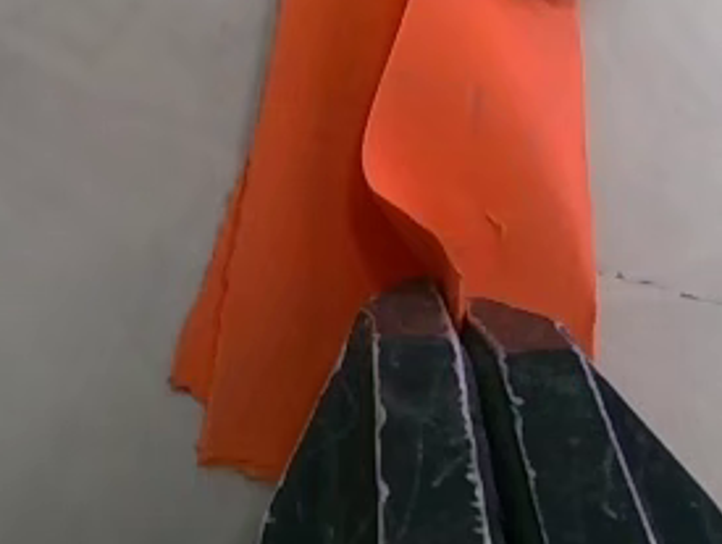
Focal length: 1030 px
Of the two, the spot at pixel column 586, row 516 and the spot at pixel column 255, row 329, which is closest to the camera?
The spot at pixel column 586, row 516
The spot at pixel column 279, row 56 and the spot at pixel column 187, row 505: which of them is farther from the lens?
The spot at pixel column 279, row 56
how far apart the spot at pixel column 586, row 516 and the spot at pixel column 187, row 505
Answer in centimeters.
Roughly 3.7 cm
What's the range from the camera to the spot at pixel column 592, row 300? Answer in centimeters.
Roughly 11.7 cm
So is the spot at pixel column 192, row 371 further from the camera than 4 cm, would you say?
Yes
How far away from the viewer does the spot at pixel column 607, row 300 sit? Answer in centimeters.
Roughly 12.3 cm
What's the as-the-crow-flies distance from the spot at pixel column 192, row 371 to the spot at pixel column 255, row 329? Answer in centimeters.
Roughly 0.7 cm
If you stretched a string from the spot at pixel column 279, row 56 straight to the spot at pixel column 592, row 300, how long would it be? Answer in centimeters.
Roughly 4.4 cm
